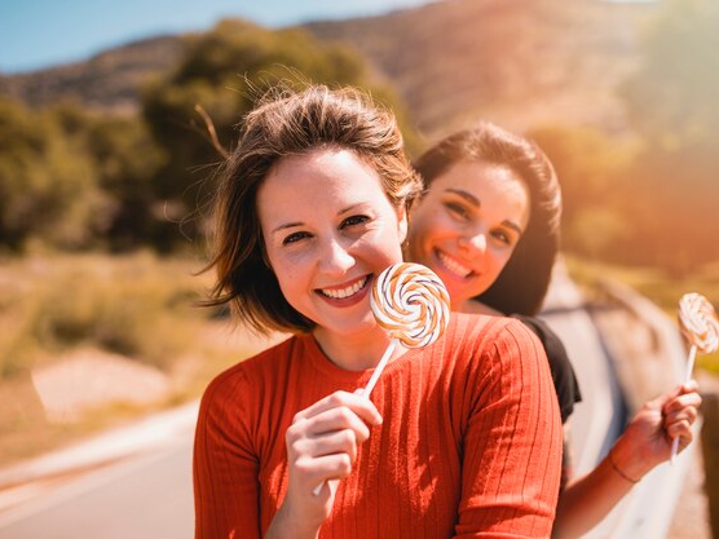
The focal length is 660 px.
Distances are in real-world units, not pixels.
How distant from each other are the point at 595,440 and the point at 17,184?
33.7 m

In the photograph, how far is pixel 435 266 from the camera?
94.2 inches

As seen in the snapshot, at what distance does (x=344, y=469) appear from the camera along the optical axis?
50.4 inches

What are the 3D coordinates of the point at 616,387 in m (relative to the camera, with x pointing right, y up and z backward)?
(3.25, -1.49, -8.26)

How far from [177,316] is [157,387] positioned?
409 centimetres

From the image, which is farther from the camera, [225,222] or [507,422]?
[225,222]

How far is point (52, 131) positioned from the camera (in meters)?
40.3

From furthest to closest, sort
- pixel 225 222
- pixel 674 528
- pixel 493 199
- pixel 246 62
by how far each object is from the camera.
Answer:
pixel 246 62 → pixel 674 528 → pixel 493 199 → pixel 225 222

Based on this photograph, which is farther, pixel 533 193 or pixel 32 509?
pixel 32 509

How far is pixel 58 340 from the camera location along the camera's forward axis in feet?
44.2

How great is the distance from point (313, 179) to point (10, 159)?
37069mm

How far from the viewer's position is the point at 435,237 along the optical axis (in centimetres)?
240

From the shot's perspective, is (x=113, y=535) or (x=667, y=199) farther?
(x=667, y=199)

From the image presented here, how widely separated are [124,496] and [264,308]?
610 cm

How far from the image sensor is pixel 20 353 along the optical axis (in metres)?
12.0

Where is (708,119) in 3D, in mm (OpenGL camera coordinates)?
(13711, 5902, -25650)

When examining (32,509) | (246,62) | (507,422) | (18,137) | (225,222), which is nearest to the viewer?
(507,422)

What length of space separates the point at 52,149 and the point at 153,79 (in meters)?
13.3

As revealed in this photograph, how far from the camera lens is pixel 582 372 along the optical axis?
9.23m

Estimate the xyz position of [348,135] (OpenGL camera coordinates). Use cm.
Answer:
(-3, 33, -163)

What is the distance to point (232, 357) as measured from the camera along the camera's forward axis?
47.0 ft

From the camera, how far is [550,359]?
2077 millimetres

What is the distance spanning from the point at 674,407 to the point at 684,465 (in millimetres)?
2438
